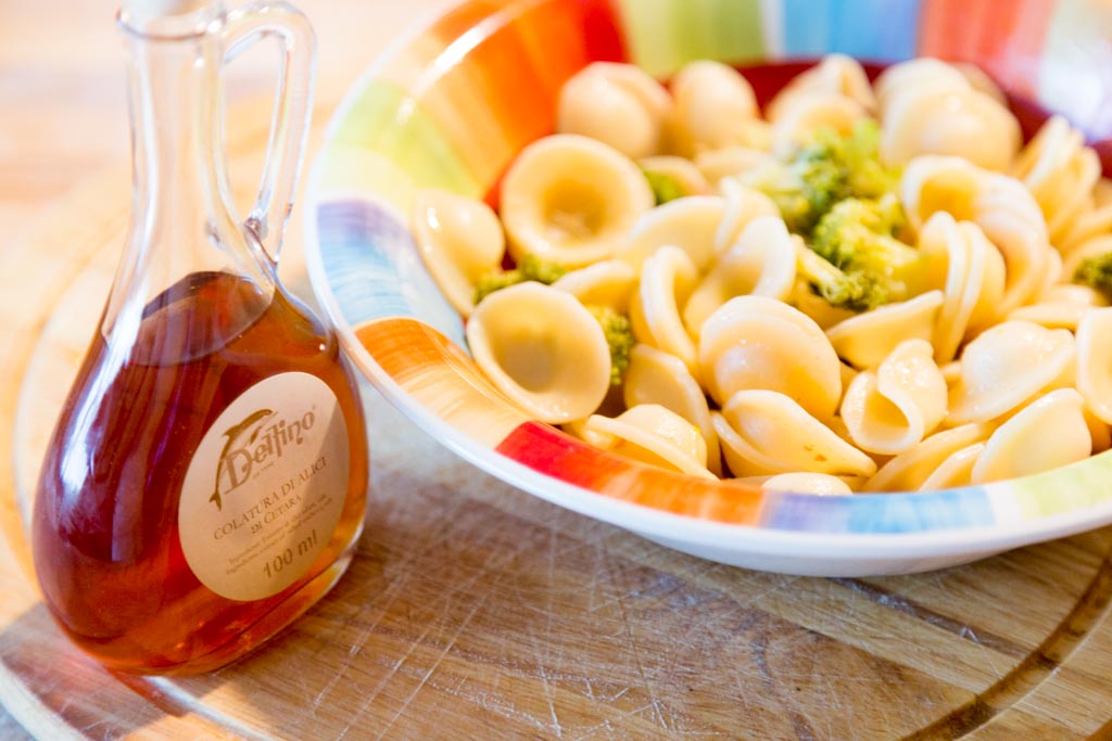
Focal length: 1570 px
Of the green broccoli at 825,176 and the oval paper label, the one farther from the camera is the green broccoli.
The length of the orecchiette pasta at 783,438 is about 2.8cm.
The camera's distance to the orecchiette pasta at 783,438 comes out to 26.5cm.
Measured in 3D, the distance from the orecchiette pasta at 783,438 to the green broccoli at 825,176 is 6.8cm.
